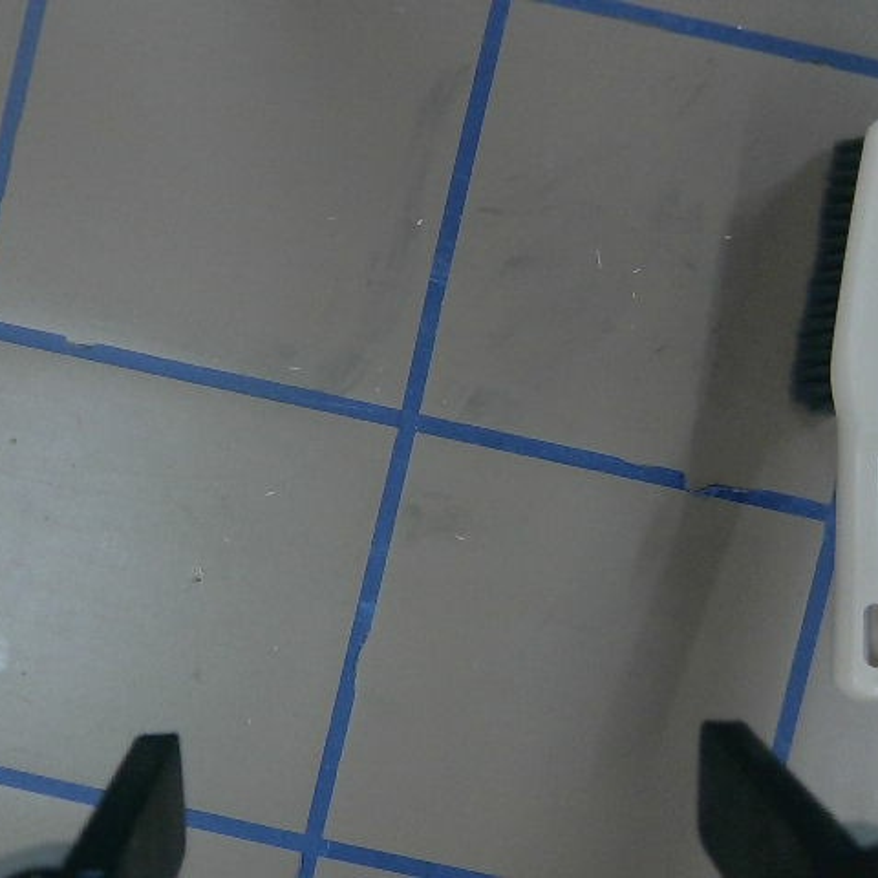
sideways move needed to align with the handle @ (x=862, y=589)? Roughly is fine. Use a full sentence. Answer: The left-right offset of the handle @ (x=862, y=589) with respect to the end effector is 21 cm to the right.
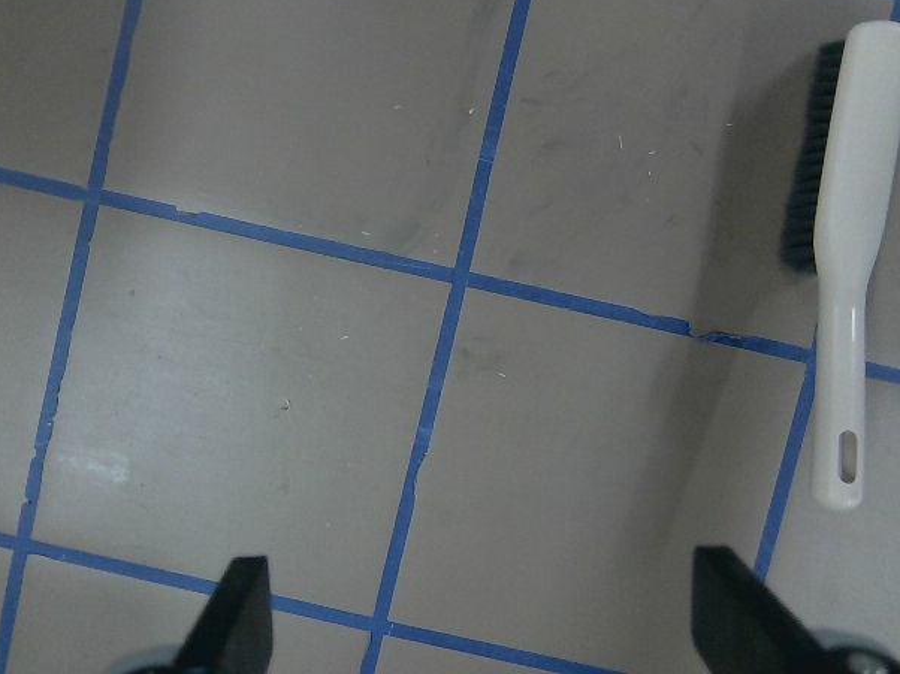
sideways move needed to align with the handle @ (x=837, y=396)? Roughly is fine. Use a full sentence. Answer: The left-right offset of the handle @ (x=837, y=396) with respect to the end effector is 21 cm to the right.
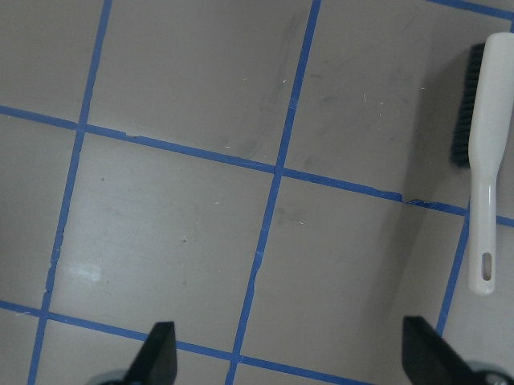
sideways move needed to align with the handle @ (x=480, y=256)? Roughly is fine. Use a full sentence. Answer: The left-right offset of the handle @ (x=480, y=256) with respect to the end effector is 21 cm to the right.
